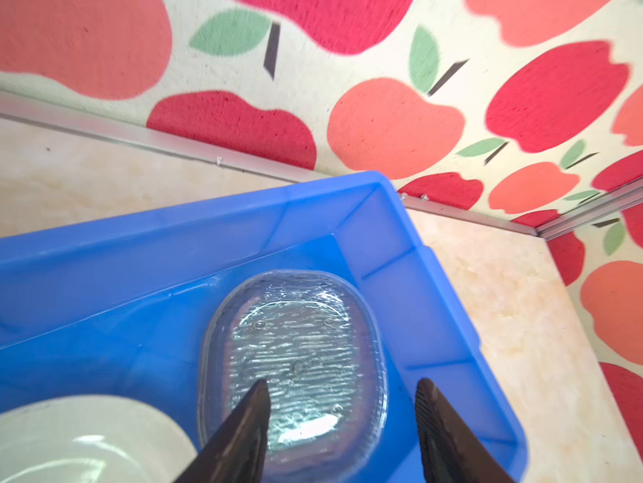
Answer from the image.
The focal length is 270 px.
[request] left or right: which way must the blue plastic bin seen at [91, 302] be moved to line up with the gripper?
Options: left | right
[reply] right
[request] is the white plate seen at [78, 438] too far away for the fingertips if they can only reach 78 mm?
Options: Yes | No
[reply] Yes
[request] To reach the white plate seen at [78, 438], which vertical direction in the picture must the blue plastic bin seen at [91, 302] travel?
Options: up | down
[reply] down
